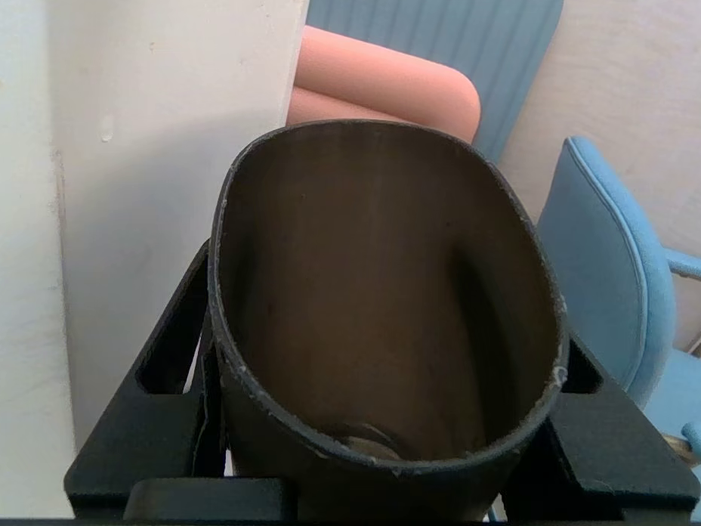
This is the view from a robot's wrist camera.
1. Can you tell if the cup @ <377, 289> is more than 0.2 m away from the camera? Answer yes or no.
No.
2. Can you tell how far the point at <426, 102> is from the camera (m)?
0.998 m.
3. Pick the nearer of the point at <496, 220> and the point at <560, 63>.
The point at <496, 220>.
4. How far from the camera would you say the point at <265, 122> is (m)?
0.154 m.
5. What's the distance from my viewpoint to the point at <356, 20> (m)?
1.005 m.
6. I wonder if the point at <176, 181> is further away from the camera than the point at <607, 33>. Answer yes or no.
No.
